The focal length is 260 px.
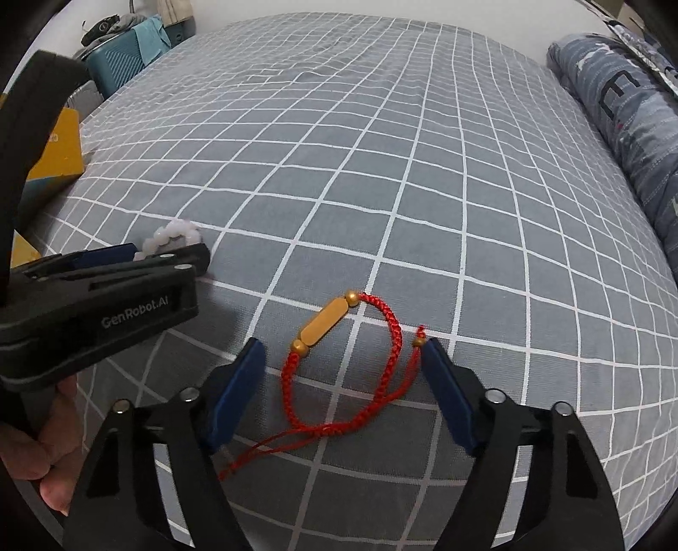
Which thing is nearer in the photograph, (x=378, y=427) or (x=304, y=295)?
(x=378, y=427)

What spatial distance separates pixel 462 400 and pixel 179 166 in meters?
0.274

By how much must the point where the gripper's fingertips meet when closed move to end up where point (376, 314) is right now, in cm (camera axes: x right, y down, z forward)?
(1.4, -1.8, -0.3)

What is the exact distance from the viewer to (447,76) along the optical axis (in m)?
0.359

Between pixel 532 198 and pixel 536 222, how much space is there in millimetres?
35

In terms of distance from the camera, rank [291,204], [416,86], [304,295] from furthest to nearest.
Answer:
[416,86], [291,204], [304,295]

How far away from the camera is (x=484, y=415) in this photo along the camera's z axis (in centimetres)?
6.4

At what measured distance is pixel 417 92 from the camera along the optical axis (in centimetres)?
29.9

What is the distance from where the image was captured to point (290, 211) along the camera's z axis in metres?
0.163

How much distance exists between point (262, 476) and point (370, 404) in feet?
0.197

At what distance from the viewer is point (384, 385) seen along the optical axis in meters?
0.107

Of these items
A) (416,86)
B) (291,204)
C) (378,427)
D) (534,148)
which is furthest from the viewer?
(416,86)

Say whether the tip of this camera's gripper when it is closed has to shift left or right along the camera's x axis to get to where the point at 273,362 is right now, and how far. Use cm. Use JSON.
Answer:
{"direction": "left", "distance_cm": 3.5}

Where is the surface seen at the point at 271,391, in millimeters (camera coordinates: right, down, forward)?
(-34, 52, 106)

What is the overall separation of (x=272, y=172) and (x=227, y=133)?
0.345 feet

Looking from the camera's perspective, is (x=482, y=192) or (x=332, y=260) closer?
(x=332, y=260)

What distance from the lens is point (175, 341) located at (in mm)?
115

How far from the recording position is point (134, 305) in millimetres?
63

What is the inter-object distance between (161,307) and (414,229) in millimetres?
141

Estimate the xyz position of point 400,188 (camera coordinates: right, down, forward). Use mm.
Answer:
(39, -63, 178)

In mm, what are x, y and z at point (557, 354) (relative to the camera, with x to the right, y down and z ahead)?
(129, 48, 114)

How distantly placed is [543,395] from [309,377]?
129 millimetres

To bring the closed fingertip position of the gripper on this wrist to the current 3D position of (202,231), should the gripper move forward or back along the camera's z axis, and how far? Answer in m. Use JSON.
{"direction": "forward", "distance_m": 0.024}

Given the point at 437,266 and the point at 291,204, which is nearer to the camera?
the point at 437,266

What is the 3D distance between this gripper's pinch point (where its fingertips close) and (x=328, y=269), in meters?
0.043

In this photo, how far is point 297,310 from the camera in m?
0.128

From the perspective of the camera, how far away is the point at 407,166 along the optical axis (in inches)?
7.64
